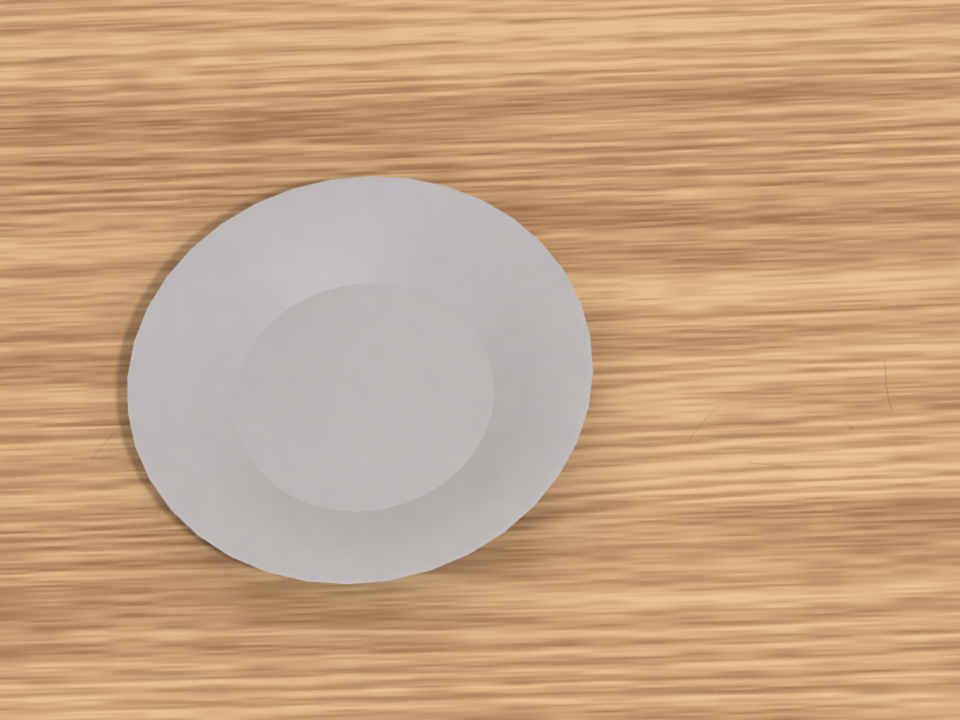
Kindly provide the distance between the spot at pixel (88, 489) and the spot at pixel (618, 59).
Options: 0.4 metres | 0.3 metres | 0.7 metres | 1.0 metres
0.3 metres
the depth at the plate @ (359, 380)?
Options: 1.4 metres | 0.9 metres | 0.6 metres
1.4 metres
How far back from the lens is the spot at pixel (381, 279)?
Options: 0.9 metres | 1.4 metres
1.4 metres
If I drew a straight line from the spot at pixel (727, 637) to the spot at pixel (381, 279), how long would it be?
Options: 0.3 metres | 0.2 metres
0.2 metres
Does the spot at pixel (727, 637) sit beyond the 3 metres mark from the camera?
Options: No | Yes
No
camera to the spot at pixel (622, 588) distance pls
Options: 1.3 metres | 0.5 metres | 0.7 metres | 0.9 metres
1.3 metres
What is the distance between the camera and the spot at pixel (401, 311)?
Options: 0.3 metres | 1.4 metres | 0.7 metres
1.4 metres
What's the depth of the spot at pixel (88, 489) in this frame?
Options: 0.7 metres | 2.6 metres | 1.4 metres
1.4 metres
